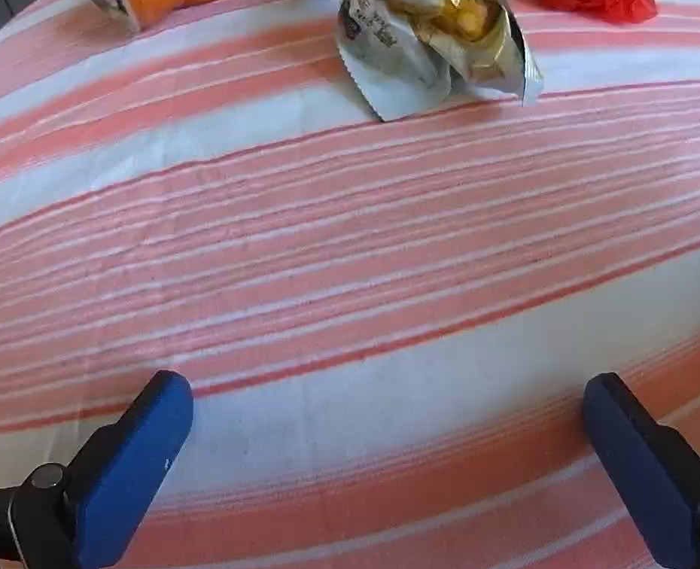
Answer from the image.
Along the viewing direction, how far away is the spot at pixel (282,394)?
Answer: 0.109 m
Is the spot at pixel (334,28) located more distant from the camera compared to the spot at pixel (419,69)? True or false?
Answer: True
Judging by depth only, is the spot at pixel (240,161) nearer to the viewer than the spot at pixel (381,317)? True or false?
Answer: False
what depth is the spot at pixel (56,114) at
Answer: 0.165 m
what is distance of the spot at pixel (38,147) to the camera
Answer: 0.157 m
